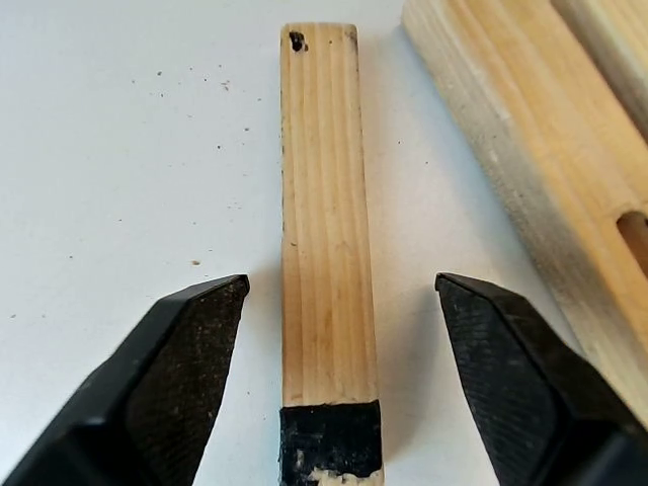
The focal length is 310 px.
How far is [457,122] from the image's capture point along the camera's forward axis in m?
0.12

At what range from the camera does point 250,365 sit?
0.328 feet

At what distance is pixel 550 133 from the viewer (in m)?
0.09

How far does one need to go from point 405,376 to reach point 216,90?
0.408 feet

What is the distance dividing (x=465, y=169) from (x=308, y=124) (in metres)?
0.06

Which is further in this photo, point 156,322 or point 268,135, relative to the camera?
point 268,135

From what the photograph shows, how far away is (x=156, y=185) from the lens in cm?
10.7

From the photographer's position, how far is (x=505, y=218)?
11.1cm

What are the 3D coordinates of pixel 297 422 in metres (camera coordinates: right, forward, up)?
(-0.010, 0.082, -0.043)

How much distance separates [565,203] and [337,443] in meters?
0.09

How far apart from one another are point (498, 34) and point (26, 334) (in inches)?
6.96

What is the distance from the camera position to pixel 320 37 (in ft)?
0.35

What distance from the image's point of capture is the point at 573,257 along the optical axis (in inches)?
3.45

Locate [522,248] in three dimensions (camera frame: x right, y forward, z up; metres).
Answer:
(0.067, 0.109, 0.005)

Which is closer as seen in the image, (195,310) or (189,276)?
(195,310)

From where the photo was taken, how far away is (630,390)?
0.09 meters

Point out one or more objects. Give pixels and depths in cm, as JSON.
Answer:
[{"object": "thin crossbar", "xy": [324, 254], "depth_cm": 9.3}]
